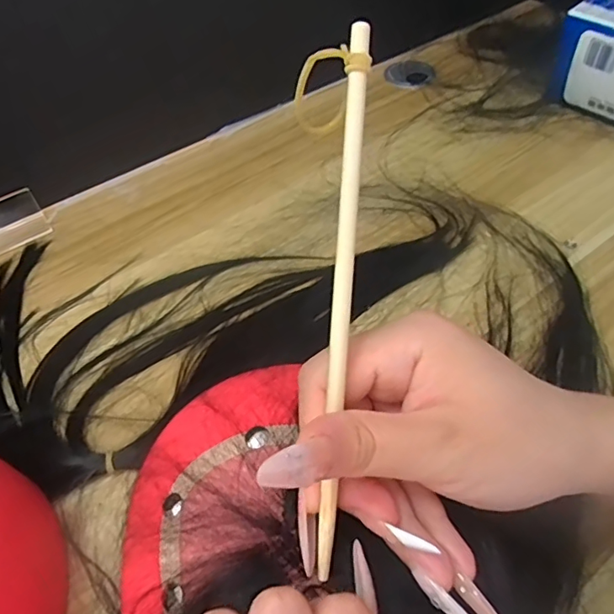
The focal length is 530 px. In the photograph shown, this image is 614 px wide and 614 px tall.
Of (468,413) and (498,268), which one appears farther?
(498,268)

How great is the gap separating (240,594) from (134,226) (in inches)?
14.52

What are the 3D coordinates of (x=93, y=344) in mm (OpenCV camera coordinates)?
(-160, 28, 403)

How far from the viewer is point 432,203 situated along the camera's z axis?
0.478 m

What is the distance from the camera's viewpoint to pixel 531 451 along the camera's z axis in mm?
171

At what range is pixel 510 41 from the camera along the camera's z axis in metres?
0.669

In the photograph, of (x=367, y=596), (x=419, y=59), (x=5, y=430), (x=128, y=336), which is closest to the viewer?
(x=367, y=596)

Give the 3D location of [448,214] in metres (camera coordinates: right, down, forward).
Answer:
(0.123, -0.080, 0.464)

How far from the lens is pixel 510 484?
0.174 meters

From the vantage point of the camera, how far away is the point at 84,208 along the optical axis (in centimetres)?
50.0

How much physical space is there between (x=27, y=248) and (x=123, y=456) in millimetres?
237

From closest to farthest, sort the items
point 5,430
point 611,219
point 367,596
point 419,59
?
point 367,596 → point 5,430 → point 611,219 → point 419,59

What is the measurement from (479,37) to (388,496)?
67.2 centimetres

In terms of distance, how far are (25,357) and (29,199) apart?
0.564ft

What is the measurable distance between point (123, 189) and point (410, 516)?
43.3 centimetres

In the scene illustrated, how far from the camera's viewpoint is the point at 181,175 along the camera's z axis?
52.0 centimetres

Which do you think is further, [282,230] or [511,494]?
[282,230]

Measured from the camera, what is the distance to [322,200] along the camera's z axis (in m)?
0.492

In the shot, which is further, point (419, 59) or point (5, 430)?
point (419, 59)

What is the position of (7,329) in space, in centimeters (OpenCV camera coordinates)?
(-23.4, 1.7, 41.7)

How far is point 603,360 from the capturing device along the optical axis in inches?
14.26

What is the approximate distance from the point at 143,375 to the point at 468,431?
268mm

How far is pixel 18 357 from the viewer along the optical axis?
1.305ft
